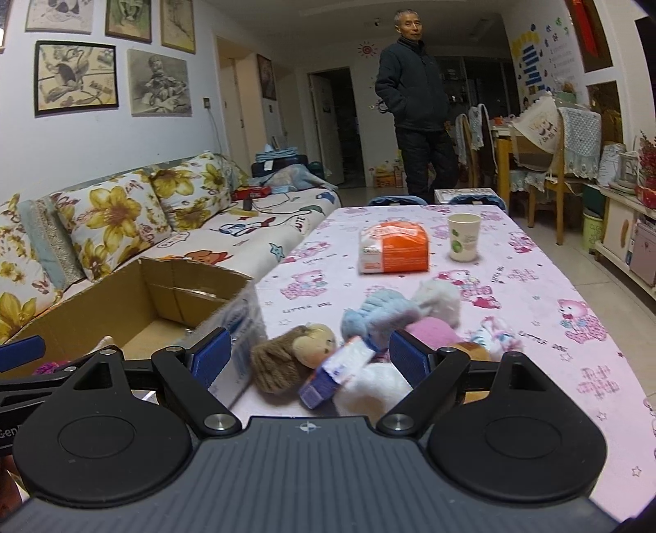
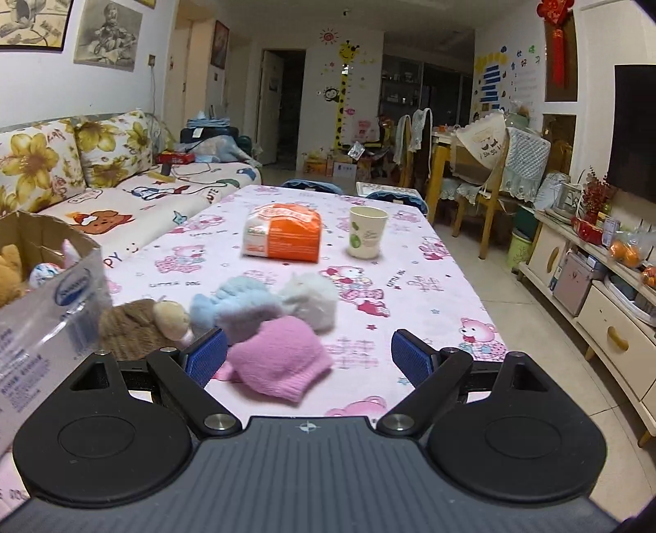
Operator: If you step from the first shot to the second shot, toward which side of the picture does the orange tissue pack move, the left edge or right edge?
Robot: Left edge
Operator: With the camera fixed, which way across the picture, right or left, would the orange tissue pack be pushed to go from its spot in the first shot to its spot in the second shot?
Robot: Left
